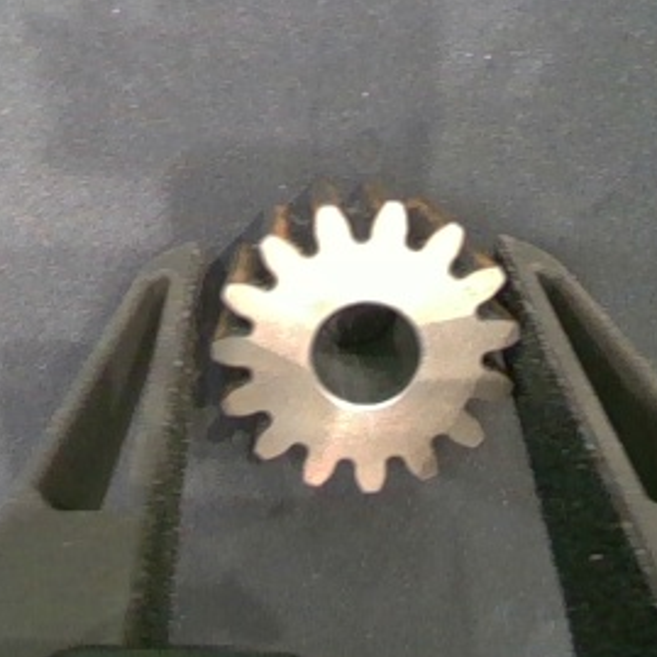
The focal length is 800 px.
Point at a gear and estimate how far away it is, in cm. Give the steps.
Location: (374, 396)
Edge pixels: (349, 460), (383, 201)
Apparent size = sqrt((383 - 349)**2 + (460 - 201)**2) = 261 px
Actual size ~ 3.7 cm
Distance = focal length * actual size / apparent size = 800 * 3.7 / 261 = 11.3 cm
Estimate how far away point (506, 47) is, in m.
0.118
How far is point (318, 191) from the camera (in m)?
0.120
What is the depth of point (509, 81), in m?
0.119
